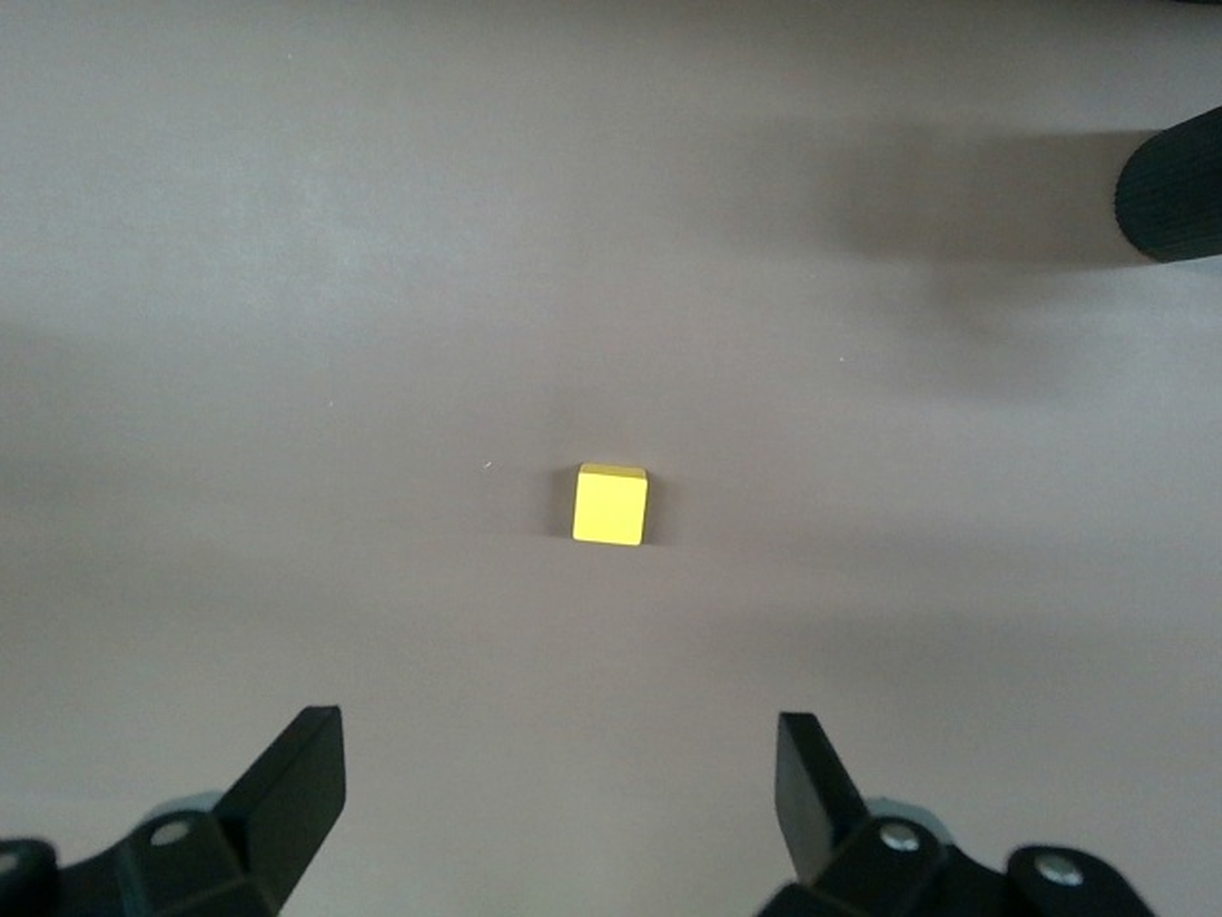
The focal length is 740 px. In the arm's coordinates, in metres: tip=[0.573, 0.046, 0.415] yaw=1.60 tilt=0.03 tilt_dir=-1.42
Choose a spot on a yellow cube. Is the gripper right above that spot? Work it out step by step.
Yellow cube: pixel (608, 514)
Where the gripper would land: (609, 482)
Gap right in the picture ~ -0.001 m
Gap up in the picture ~ -0.024 m
Picture right, in the arm's axes = (cos(yaw), sin(yaw)) = (cos(1.60), sin(1.60)) = (-0.029, 1.000)
Picture up, in the arm's axes = (-sin(yaw), cos(yaw)) = (-1.000, -0.029)
Move = gap right * picture right + gap up * picture up = -0.001 * (-0.029, 1.000) + (-0.024) * (-1.000, -0.029) = (0.024, 0.000) m
Target = tip + move = (0.573, 0.046) + (0.024, 0.000) = (0.597, 0.046) m
Length of the move = sqrt(0.024**2 + 0.000**2) = 0.024 m
Lined up (within 0.02 m)? 0.024 >= 0.02, so no
